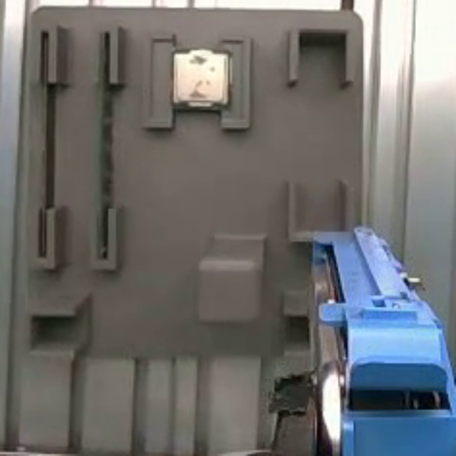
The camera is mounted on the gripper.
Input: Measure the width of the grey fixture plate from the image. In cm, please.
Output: 20.6 cm.
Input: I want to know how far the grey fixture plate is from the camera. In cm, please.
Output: 47.4 cm.
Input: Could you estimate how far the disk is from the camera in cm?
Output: 13.6 cm.
